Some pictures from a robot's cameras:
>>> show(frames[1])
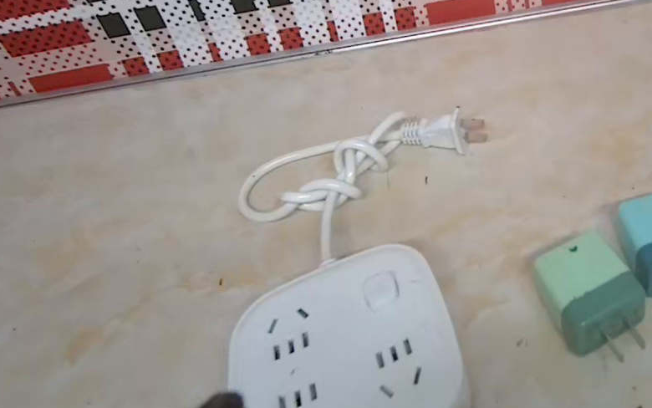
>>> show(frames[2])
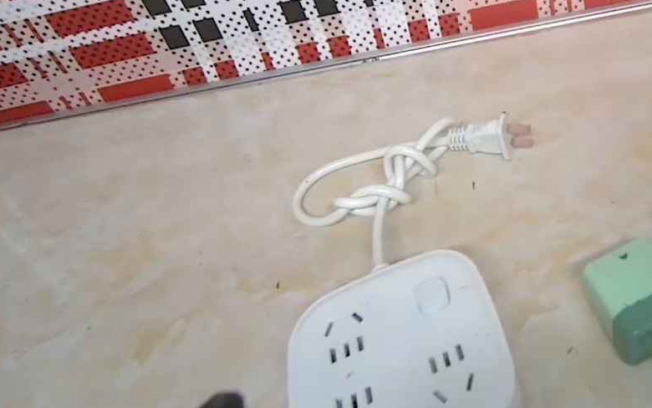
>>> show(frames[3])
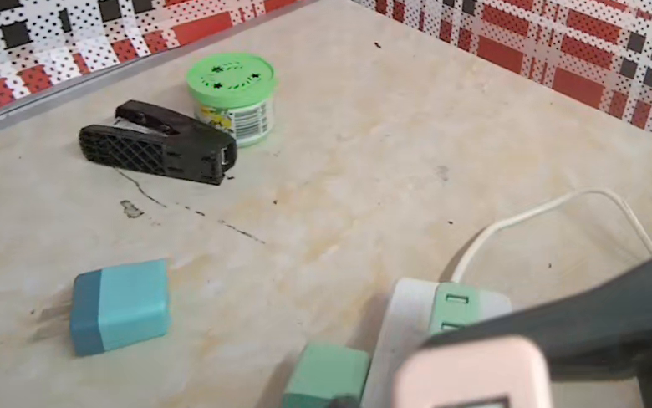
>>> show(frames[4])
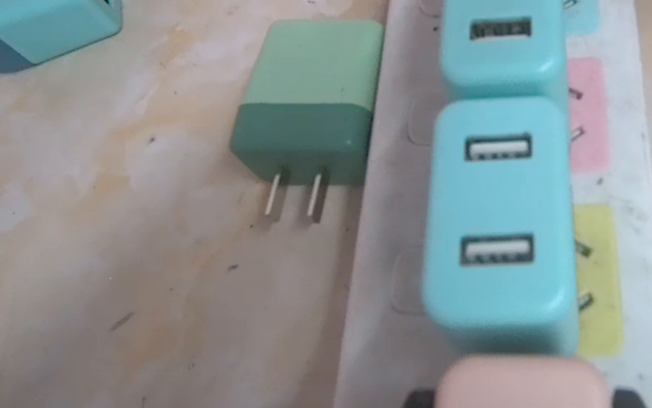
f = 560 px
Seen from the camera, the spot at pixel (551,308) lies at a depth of 3.1 in.
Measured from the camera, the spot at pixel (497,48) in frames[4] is 4.0 in away.
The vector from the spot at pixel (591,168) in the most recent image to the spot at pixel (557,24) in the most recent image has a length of 1.9 in.
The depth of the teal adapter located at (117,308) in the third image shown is 15.5 in.
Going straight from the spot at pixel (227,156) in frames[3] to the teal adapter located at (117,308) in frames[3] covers 6.1 in.
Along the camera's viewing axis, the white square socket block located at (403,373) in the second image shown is 10.6 in out.
